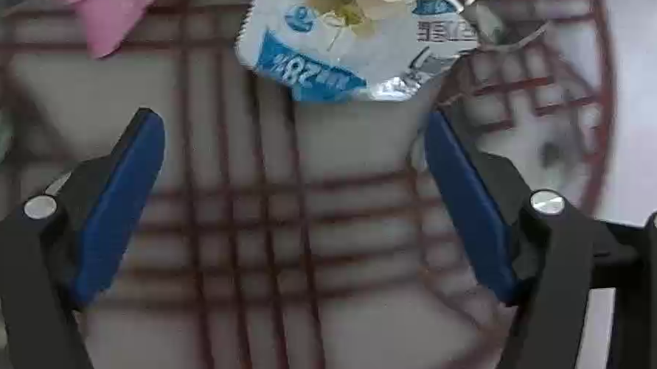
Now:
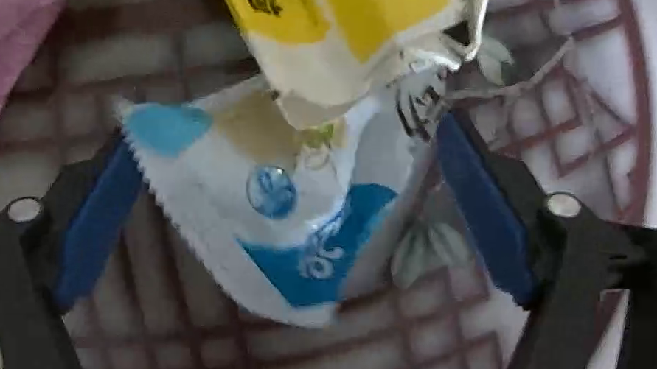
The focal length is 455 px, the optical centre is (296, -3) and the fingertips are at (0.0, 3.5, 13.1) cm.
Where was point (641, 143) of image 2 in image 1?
[604, 108]
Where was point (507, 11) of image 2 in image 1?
out of view
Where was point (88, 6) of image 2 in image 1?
out of view
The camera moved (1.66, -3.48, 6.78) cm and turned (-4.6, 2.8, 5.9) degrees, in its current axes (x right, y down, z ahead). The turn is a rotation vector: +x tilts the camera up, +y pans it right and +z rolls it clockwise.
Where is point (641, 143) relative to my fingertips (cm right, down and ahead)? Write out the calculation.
Same point in image 1: (604, 108)
Lens distortion: too large to triangulate
Depth ≈ 14.3 cm
Right of the camera ≈ 14.5 cm
Down from the camera ≈ 6.1 cm
Offset = (right, down, depth) - fingertips = (14.5, 6.1, 14.3) - (0.0, 3.5, 13.1) = (14.5, 2.6, 1.2) cm
Between the fingers? no
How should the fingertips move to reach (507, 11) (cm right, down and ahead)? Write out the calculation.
Same point in image 1: out of view, so can't triangulate
Depth ≈ 16.0 cm
Right of the camera ≈ 8.0 cm
Down from the camera ≈ 0.5 cm
Offset = (right, down, depth) - fingertips = (8.0, 0.5, 16.0) - (0.0, 3.5, 13.1) = (8.0, -3.0, 2.9) cm
Between the fingers? no
